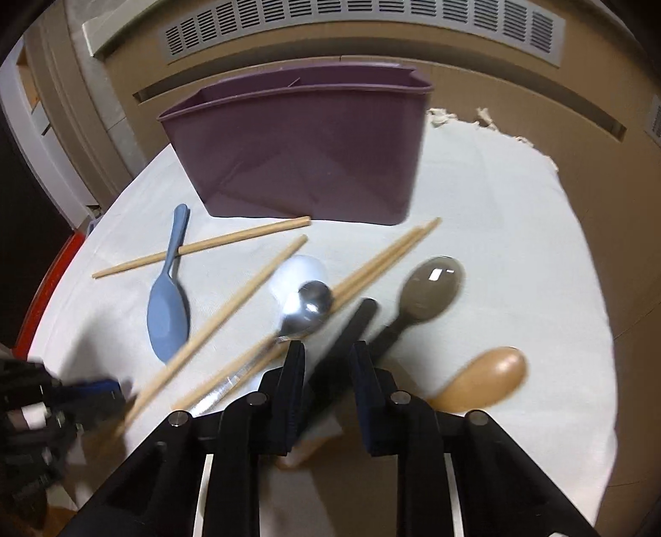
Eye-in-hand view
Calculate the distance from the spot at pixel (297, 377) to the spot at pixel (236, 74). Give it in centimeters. 42.6
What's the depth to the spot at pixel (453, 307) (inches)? 5.8
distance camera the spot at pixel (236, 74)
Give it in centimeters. 30.3
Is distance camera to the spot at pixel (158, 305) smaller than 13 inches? Yes
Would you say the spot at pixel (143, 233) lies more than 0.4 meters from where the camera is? No
